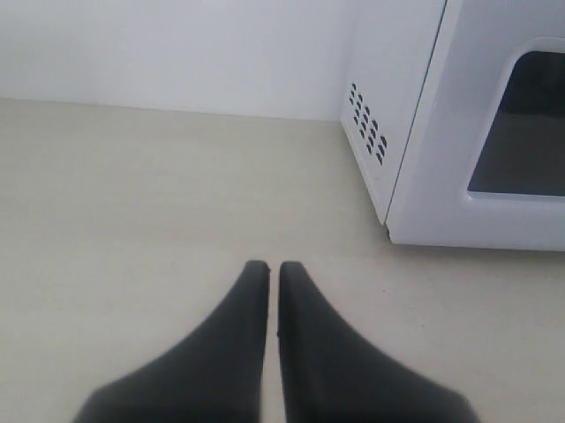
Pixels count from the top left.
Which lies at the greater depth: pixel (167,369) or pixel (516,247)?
Pixel (516,247)
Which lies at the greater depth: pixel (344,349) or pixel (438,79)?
Pixel (438,79)
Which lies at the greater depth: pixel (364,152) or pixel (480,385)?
Pixel (364,152)
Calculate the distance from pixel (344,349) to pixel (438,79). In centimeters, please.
About 29.1 cm
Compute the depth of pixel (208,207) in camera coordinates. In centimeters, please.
About 45.9 cm
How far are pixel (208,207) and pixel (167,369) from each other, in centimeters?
About 40.0 cm
